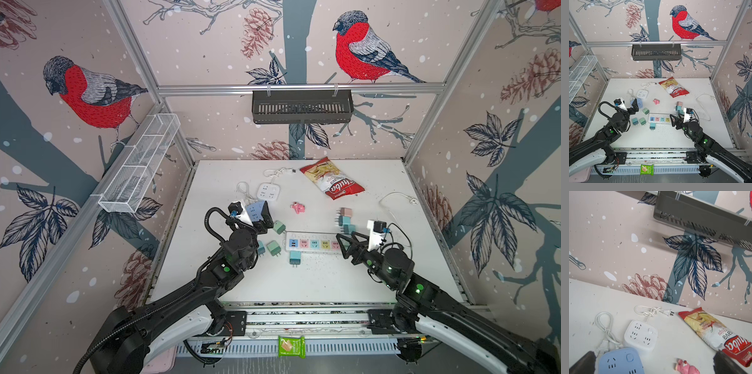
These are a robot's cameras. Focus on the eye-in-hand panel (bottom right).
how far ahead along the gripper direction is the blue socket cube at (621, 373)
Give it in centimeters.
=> 10.4
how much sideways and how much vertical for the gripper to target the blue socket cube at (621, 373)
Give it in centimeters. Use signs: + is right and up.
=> -7.1, -19.8
